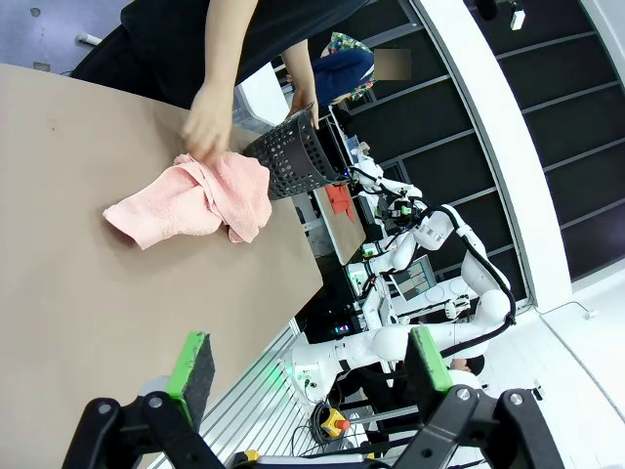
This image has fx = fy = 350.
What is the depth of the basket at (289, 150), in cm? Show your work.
Physical size: about 20.6 cm
Edges: (274, 128), (303, 192)
Size in the image = sqrt((303 - 274)^2 + (192 - 128)^2) = 70 px
Distance = focal length * physical size / size in the image = 350 * 20.6 / 70 = 103.0 cm
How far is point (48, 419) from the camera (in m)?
0.272
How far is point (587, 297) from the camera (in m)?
3.775
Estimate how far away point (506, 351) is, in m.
3.823
